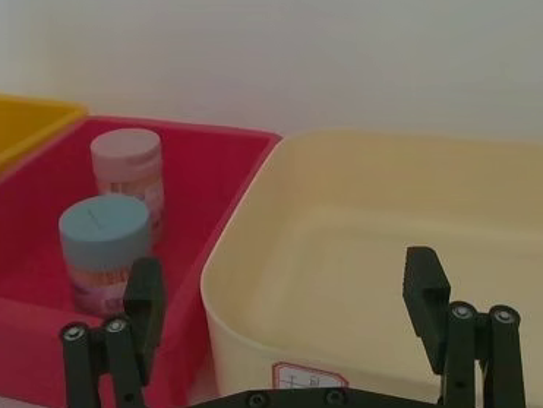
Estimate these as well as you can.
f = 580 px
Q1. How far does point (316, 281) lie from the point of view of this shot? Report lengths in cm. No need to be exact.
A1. Looks like 41 centimetres.

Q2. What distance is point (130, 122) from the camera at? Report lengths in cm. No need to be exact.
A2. Its depth is about 48 centimetres.

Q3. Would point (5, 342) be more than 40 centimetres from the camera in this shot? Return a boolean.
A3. False

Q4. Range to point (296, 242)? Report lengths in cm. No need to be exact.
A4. Maybe 45 centimetres.

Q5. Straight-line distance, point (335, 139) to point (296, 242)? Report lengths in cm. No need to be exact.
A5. Just about 9 centimetres.

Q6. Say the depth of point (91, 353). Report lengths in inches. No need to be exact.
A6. About 6 inches.

